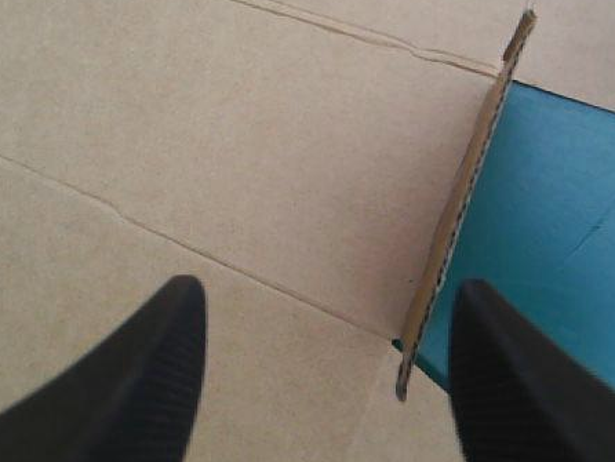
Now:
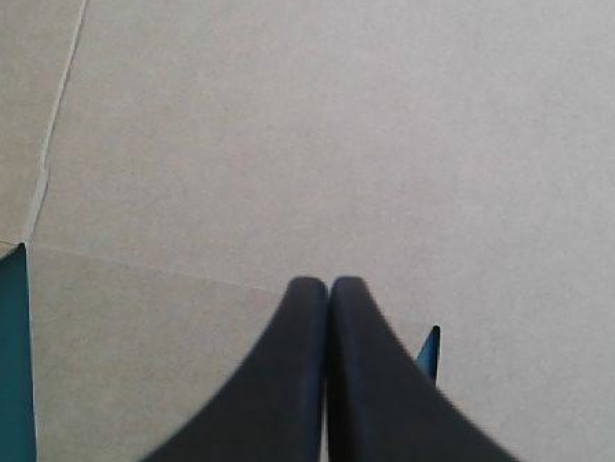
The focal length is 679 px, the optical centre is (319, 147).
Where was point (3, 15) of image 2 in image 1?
[69, 272]
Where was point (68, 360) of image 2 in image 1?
out of view
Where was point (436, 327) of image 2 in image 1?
out of view
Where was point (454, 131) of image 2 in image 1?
out of view
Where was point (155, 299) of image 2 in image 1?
out of view
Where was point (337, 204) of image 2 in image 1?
out of view
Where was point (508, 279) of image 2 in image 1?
out of view
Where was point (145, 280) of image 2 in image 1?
out of view
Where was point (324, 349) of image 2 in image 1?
on the gripper
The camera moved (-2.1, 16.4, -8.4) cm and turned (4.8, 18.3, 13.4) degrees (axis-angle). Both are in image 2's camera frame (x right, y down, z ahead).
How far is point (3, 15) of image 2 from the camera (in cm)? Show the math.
Same point in image 1: (69, 272)
Lens distortion: small
Without the rotation = (69, 272) rotated by (-4.8, -18.3, -13.4) degrees = (-175, 458)
Shift in y = 458 - 15 = 443 px
Pixels from centre = 458 - 147 = 311 px
Depth = (focal length * move down - pixels from centre * move ahead) / shift = (679 * 16.4 - 311 * (-8.4)) / 443 = (11135.6 - (-2612.4)) / 443 = 13748 / 443 = 31.0 cm
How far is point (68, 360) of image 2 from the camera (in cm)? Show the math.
Same point in image 1: out of view, so can't triangulate
Estimated depth ~ 28.9 cm
